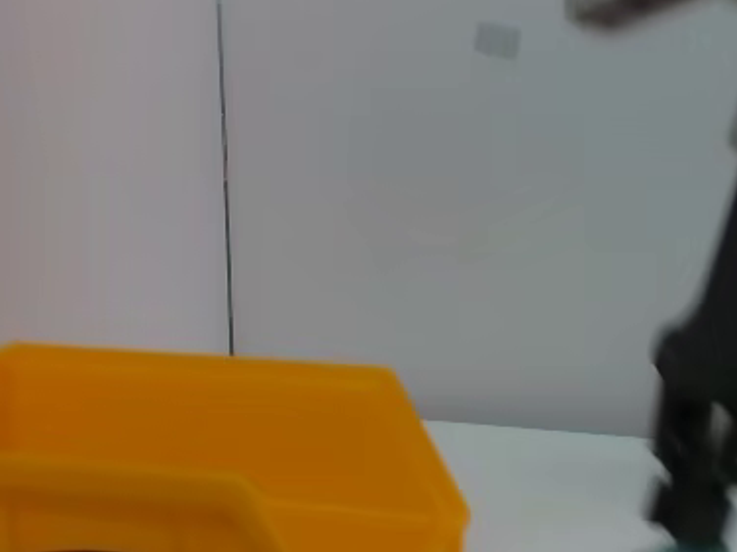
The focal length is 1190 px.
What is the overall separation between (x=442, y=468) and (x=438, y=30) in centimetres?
39.4

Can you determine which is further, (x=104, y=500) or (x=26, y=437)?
(x=26, y=437)

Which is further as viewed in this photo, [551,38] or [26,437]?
[551,38]

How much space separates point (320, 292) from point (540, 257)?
16.1 centimetres

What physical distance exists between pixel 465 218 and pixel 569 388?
0.14 m

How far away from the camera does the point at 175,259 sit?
2.632ft

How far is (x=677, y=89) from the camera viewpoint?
76.5 centimetres

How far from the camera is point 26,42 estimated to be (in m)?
0.63

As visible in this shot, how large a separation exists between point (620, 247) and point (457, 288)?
0.12 metres

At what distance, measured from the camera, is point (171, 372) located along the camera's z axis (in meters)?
0.51

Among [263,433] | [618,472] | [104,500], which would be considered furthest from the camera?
[618,472]

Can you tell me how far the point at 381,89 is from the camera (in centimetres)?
82.1

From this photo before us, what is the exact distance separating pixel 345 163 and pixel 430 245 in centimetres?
8.3

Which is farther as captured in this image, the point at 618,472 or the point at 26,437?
the point at 618,472

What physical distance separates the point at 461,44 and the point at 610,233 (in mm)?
162

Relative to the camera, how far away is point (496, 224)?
814 mm

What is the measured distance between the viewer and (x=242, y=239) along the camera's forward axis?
2.846ft

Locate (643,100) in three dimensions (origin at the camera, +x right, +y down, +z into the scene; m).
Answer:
(0.180, -0.115, 0.772)

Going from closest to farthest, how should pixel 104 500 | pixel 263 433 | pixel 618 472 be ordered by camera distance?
pixel 104 500, pixel 263 433, pixel 618 472

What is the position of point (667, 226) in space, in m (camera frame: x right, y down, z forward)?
(0.198, -0.033, 0.782)

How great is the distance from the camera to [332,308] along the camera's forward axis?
858mm

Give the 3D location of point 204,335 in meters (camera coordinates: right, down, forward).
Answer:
(-0.115, 0.042, 0.851)

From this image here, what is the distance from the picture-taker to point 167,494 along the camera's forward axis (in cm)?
37.7
